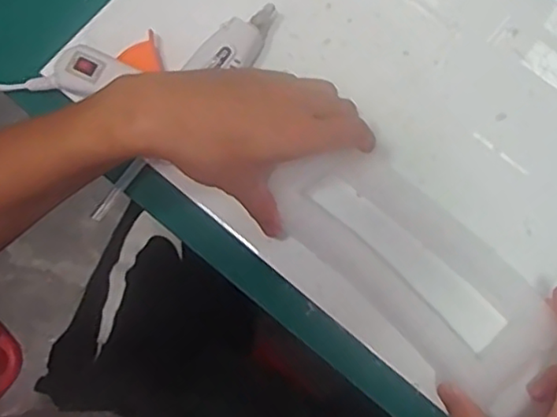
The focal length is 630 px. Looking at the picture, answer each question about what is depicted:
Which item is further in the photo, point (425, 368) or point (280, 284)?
point (280, 284)

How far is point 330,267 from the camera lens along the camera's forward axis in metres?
0.450

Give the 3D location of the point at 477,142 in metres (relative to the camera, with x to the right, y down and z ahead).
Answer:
(0.147, -0.049, 0.451)

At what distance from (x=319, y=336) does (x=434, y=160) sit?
0.163 m

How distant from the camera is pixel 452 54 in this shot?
0.466 meters

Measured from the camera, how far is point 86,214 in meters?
1.247

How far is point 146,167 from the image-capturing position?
46.1cm

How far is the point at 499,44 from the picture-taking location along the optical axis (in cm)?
46.3

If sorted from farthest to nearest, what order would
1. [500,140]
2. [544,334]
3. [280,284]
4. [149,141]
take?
[280,284]
[500,140]
[544,334]
[149,141]

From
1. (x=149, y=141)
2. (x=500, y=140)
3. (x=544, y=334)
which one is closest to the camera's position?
(x=149, y=141)

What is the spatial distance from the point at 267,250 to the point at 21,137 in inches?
6.81

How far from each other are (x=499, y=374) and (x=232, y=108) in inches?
9.58

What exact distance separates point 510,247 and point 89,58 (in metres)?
0.330

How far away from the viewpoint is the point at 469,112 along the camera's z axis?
1.495ft

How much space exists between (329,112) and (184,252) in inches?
10.30

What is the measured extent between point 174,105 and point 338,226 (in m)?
0.161

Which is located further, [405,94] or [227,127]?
[405,94]

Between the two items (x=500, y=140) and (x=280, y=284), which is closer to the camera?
(x=500, y=140)

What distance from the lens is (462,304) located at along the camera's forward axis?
0.431m

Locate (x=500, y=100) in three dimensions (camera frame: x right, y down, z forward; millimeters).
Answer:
(167, -81, 455)

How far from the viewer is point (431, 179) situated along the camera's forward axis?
44.8 cm

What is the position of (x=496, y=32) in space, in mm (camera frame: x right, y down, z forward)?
(168, -136, 465)

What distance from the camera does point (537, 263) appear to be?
428mm
